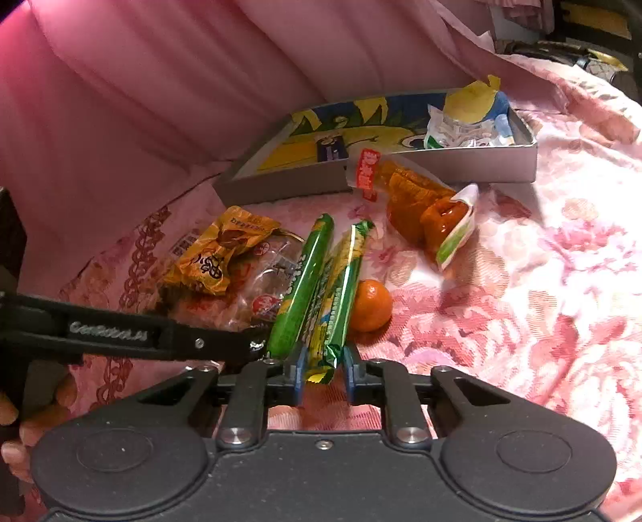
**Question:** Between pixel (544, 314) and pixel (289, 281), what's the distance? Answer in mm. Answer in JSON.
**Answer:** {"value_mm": 189}

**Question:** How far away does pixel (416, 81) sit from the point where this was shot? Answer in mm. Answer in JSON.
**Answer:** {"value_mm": 406}

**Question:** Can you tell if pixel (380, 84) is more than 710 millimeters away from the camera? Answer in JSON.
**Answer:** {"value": false}

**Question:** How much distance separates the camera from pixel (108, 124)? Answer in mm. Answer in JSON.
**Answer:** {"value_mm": 396}

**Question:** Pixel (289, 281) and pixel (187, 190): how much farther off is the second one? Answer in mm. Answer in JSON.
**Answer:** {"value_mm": 190}

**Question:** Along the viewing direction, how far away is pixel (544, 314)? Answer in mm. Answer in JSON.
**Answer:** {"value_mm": 155}

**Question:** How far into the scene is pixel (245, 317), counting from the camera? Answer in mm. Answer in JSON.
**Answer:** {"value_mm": 211}

